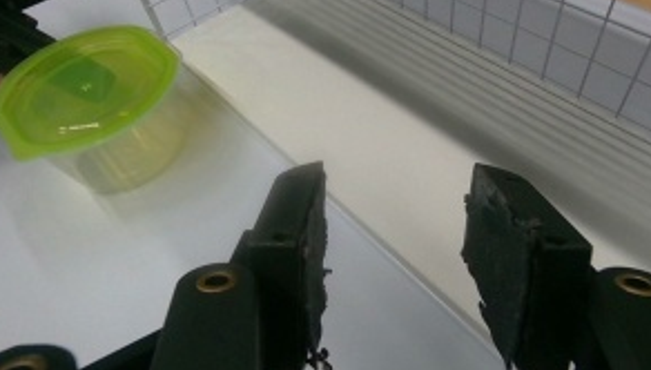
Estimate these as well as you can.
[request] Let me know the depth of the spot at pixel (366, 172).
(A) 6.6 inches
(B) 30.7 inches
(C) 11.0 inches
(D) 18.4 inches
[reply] (C) 11.0 inches
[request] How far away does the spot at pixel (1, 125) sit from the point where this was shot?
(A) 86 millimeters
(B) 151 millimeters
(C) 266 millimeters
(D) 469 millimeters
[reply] (C) 266 millimeters
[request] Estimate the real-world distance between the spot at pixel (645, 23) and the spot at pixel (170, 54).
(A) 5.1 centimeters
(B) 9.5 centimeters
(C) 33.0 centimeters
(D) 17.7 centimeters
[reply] (C) 33.0 centimeters
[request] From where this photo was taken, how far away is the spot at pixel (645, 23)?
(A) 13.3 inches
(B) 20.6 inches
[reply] (A) 13.3 inches
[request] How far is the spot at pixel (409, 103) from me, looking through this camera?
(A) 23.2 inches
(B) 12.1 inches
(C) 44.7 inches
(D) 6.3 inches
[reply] (B) 12.1 inches
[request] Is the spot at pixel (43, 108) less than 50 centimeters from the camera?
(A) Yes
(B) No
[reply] (A) Yes
